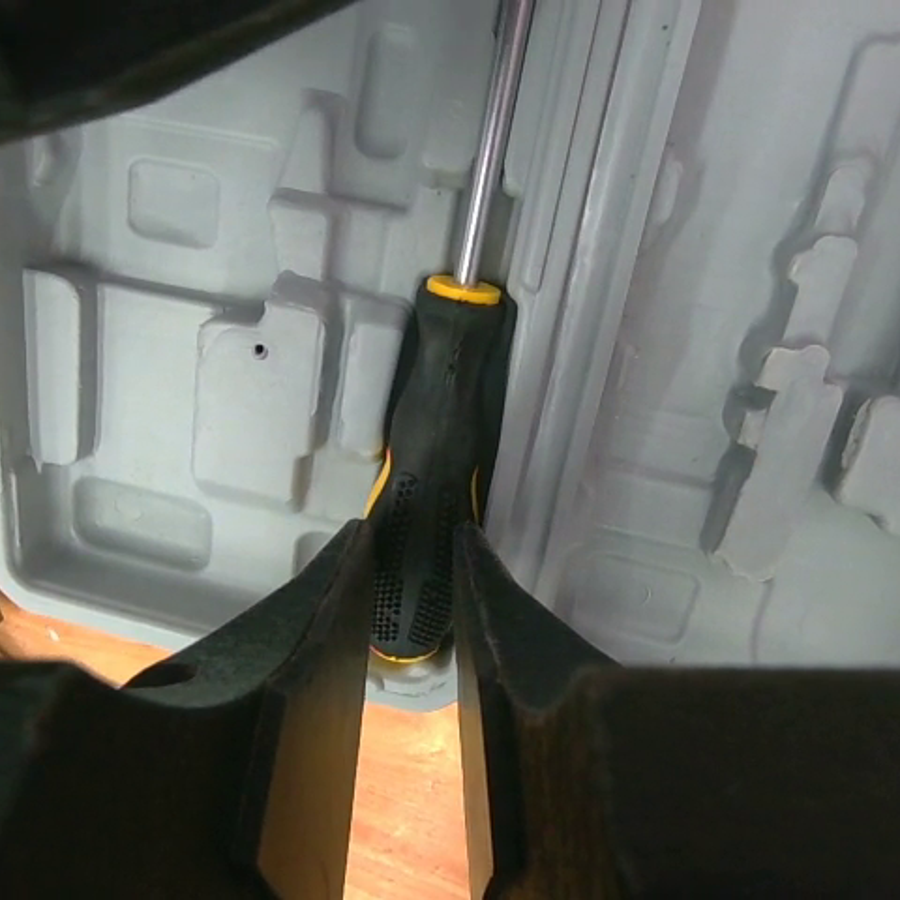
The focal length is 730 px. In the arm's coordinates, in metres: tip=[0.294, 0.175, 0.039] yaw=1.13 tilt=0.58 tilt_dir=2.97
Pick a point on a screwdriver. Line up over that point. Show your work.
Screwdriver: pixel (452, 370)
Going straight down, the gripper lands at: (413, 541)
Gap right in the picture ≈ 0.008 m
Gap up in the picture ≈ 0.036 m
Picture right, in the arm's axes = (cos(yaw), sin(yaw)) = (cos(1.13), sin(1.13)) = (0.427, 0.904)
Picture up, in the arm's axes = (-sin(yaw), cos(yaw)) = (-0.904, 0.427)
Move = gap right × picture right + gap up × picture up = 0.008 × (0.427, 0.904) + 0.036 × (-0.904, 0.427) = (-0.029, 0.023) m
Target = tip + move = (0.294, 0.175) + (-0.029, 0.023) = (0.265, 0.198) m
Distance to move = √((-0.029)² + 0.023²) = 0.037 m
Lined up already (within 0.02 m)? 0.037 ≥ 0.02, so no
